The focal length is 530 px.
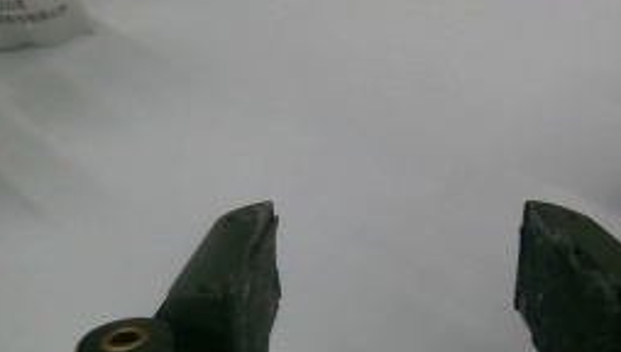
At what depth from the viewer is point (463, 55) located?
0.261 metres

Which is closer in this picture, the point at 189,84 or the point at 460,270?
the point at 460,270

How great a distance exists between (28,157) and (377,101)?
0.166m

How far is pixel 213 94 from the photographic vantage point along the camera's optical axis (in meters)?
0.272

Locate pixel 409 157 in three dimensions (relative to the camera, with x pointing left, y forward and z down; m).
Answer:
(-0.042, 0.220, -0.008)

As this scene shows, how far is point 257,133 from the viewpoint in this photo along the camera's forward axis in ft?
0.810

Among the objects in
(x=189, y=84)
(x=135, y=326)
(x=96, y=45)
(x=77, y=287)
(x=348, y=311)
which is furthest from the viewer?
(x=96, y=45)

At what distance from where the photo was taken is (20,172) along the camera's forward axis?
0.840 feet

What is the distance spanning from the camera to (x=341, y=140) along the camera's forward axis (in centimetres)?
23.4

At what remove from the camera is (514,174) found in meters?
0.204

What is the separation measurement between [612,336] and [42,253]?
0.213 meters

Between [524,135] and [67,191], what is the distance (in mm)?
198

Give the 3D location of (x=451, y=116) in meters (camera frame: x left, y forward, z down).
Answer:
(-0.062, 0.233, -0.026)

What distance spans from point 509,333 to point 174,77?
211 millimetres

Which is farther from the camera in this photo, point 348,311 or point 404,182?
point 404,182

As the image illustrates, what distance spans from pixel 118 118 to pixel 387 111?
13.2cm

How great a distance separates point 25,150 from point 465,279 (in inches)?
8.43

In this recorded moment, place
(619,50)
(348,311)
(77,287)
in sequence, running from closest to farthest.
(348,311), (77,287), (619,50)

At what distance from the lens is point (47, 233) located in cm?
22.6

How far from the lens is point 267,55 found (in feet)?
0.945

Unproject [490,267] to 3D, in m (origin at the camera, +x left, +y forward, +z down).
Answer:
(-0.062, 0.178, 0.032)

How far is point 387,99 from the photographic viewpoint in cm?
24.8

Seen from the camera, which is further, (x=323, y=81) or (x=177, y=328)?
(x=323, y=81)
